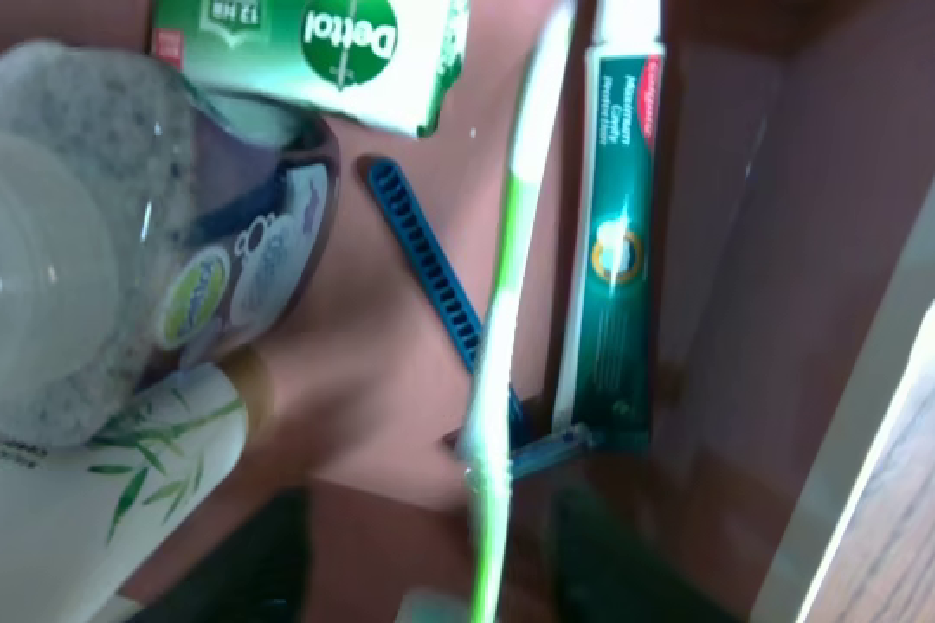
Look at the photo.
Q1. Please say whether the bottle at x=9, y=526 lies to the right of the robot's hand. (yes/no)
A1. No.

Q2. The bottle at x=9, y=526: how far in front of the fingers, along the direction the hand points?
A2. About 0.006 metres.

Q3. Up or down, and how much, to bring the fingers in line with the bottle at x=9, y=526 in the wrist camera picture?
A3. Down by 0.011 metres.

